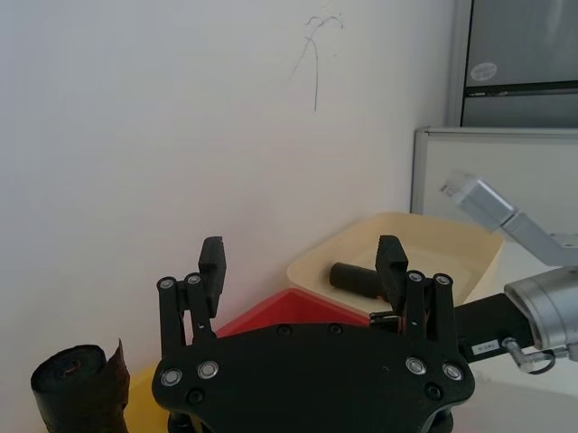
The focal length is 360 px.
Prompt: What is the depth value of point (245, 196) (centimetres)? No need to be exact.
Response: Maybe 49 centimetres.

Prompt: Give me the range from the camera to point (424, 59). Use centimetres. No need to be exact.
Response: 90 centimetres or so.

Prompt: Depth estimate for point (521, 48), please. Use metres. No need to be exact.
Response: 1.02 metres from the camera.

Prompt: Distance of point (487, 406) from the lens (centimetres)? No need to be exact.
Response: It's 39 centimetres away.

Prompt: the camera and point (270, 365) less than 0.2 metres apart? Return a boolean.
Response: true

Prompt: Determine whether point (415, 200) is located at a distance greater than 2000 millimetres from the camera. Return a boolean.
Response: false

